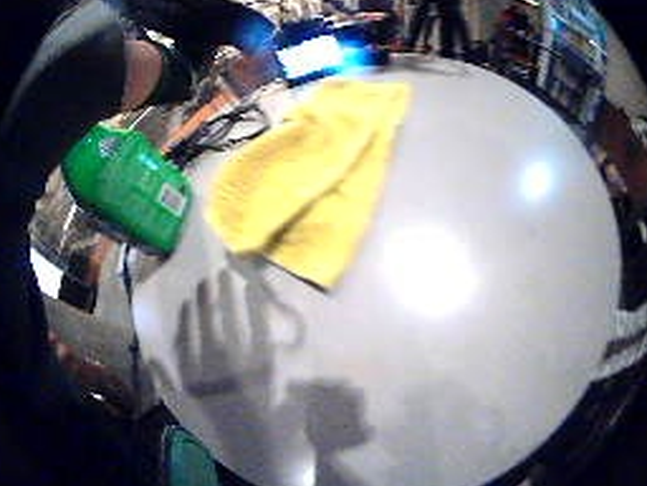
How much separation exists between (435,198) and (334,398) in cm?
16.6

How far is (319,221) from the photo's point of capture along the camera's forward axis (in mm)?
154

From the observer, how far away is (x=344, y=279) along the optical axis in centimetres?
13.7

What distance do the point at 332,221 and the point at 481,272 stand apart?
118 mm

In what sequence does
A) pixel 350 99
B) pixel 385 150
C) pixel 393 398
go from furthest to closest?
pixel 350 99
pixel 385 150
pixel 393 398

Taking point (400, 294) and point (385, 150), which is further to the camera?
point (385, 150)

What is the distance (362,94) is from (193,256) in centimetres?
32.8

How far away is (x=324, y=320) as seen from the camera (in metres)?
0.127

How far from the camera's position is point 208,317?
154mm

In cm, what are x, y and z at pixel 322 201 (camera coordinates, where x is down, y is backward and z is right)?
(-3.6, -16.2, -0.1)

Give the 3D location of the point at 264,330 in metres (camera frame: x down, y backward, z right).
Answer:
(0.067, -0.136, -0.045)

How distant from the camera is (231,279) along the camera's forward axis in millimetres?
165

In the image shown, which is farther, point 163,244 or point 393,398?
point 163,244

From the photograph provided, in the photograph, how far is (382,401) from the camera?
0.092 meters

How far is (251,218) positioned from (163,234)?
5.37 inches

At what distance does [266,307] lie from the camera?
0.471ft

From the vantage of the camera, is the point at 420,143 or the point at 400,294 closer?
the point at 400,294

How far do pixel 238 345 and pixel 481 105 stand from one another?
400 mm

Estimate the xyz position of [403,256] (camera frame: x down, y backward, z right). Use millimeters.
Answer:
(11, -132, 57)

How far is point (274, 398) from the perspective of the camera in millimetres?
109

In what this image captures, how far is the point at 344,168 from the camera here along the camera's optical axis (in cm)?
16.8

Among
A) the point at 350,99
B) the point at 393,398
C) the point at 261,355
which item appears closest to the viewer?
the point at 393,398

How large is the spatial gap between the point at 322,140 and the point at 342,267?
0.153m
